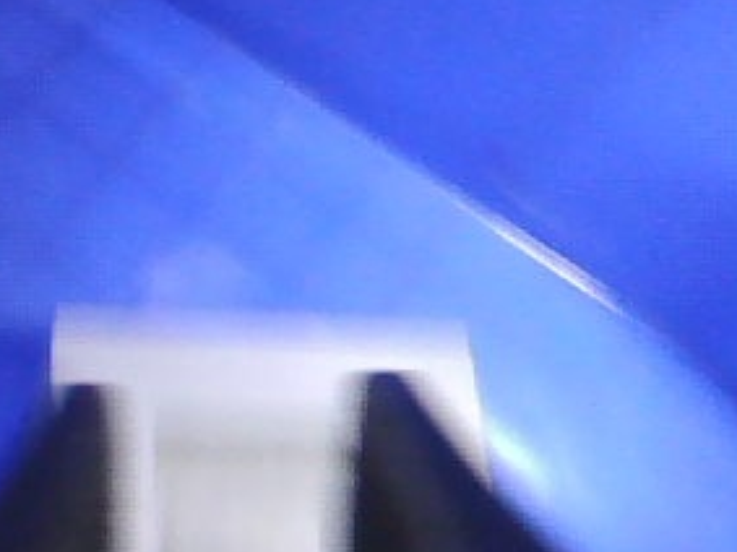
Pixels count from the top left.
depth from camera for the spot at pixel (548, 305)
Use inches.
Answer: 15.9 inches
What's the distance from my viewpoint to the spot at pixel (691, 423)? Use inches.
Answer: 15.9 inches
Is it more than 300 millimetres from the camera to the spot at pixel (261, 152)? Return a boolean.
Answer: True
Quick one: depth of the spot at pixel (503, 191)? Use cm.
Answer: 40.9 centimetres
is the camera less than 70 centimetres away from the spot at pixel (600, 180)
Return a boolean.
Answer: True
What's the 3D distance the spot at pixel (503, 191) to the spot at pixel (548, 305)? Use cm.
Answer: 3.8 centimetres
